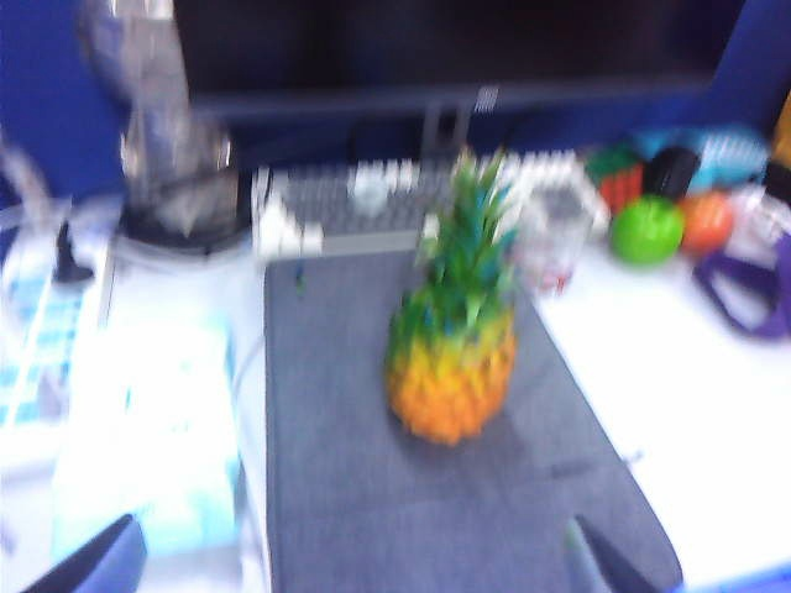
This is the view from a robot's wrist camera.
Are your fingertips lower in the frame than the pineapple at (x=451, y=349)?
Yes.
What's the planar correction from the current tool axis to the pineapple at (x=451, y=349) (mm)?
39 millimetres right / 144 millimetres down.
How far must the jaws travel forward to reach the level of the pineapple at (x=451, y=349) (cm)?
26.5 centimetres.
